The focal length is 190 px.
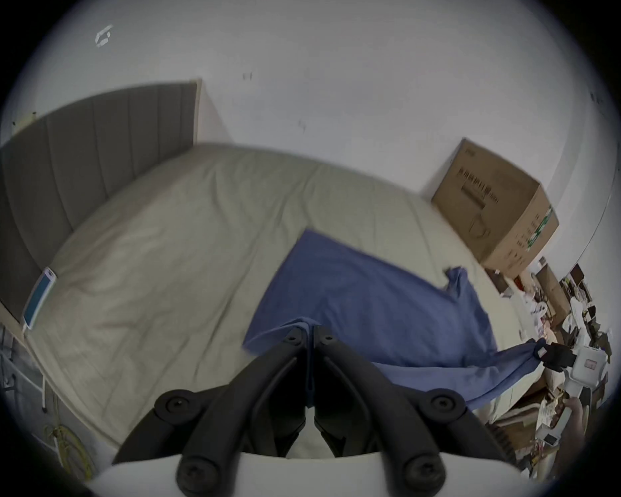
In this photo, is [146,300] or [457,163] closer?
[146,300]

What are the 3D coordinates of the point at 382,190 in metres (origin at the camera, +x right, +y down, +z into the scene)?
(0.355, -0.286, 0.863)

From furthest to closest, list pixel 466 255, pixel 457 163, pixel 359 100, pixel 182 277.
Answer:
pixel 457 163
pixel 359 100
pixel 466 255
pixel 182 277

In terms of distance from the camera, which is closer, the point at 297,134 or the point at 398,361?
the point at 398,361

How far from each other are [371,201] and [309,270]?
482 millimetres

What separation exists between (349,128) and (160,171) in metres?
0.890

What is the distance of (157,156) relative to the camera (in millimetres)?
550

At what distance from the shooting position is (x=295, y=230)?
1.487ft

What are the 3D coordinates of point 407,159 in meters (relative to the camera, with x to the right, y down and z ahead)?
(0.561, -0.518, 0.935)

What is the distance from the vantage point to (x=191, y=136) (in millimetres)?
764

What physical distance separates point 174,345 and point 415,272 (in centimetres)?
54.6

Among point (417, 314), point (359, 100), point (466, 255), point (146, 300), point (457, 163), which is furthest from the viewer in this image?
point (457, 163)

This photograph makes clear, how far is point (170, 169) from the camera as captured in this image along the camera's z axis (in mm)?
550

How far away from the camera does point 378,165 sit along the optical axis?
3.195 ft

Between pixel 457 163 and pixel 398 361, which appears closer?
pixel 398 361

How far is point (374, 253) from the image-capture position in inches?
18.48

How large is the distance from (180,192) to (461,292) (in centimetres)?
86.5

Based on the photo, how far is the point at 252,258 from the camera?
358 mm

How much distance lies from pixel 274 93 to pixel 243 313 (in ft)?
3.201

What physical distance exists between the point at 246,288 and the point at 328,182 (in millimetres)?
571

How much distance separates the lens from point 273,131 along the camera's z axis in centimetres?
85.7

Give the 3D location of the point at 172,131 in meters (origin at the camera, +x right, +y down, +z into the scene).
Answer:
(-0.610, -0.521, 0.586)

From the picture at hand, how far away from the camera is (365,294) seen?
14.22 inches
